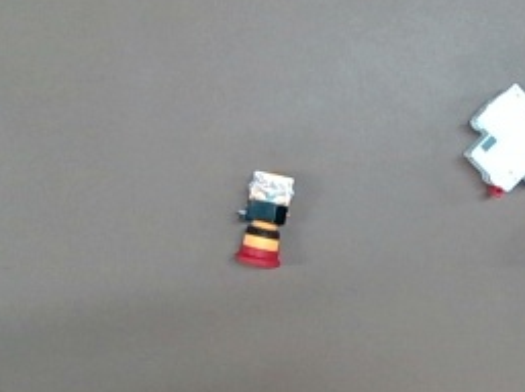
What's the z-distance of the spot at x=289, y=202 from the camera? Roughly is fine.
672 mm
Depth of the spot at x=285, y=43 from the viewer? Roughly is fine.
665 mm
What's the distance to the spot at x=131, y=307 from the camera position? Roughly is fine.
688 mm
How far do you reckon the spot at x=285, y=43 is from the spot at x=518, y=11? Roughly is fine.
195 mm
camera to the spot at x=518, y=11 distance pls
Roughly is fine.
647 mm
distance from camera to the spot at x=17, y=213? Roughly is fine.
691 mm
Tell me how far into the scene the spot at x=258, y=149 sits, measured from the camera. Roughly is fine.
672 mm
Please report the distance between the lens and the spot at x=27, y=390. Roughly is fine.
700 mm
